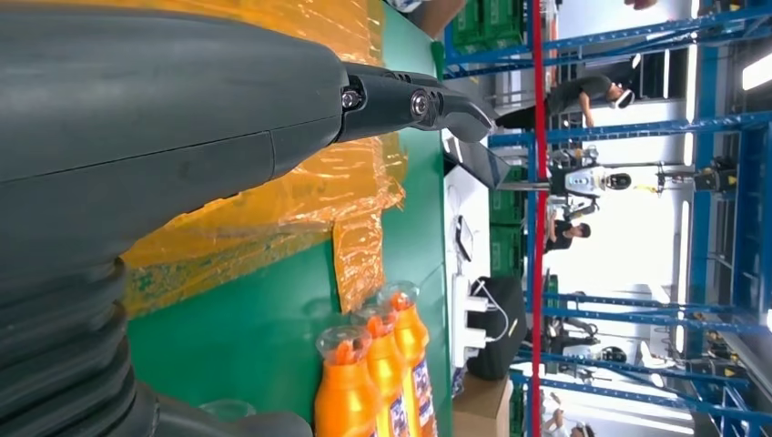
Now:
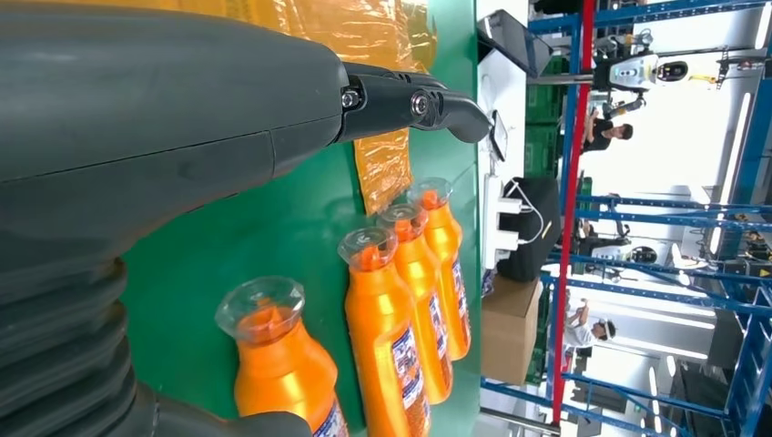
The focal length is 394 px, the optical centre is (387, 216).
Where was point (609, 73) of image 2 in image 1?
[564, 180]
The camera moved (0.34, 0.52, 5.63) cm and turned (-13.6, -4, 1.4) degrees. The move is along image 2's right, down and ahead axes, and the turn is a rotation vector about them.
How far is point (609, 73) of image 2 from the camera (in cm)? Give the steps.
Same point in image 1: (564, 180)
Lens distortion: small
Corrected for the turn = (564, 180) rotated by (13.6, 4, -1.4) degrees = (607, 73)
Parallax in x = 607 - 609 = -2 px, too small to triangulate
Depth ~ 455.2 cm
